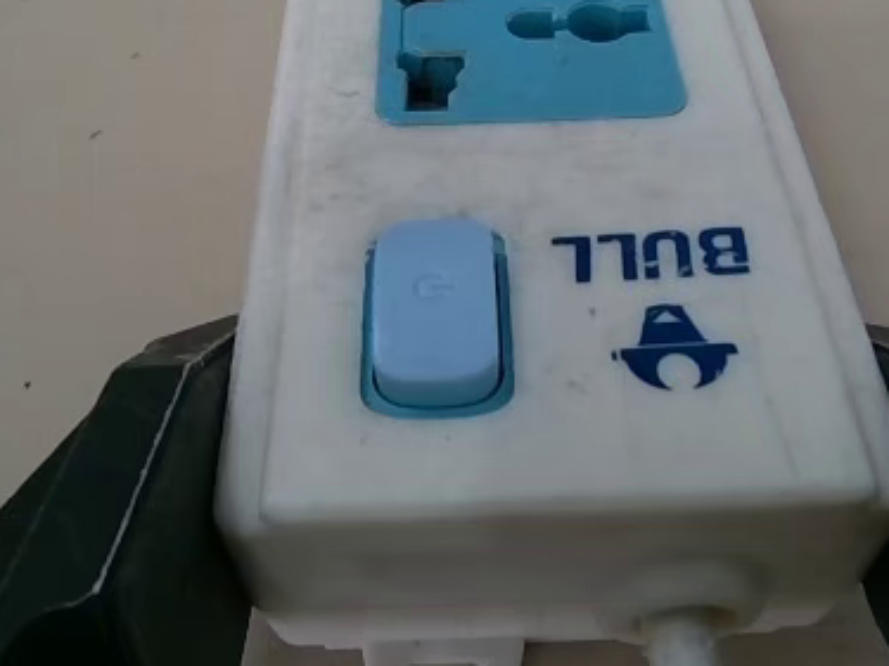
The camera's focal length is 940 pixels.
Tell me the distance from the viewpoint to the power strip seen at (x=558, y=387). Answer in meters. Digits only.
0.075

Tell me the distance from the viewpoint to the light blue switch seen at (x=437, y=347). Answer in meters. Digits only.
0.074

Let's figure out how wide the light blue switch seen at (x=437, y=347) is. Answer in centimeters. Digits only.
1.0

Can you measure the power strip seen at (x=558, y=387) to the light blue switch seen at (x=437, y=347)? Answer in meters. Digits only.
0.010

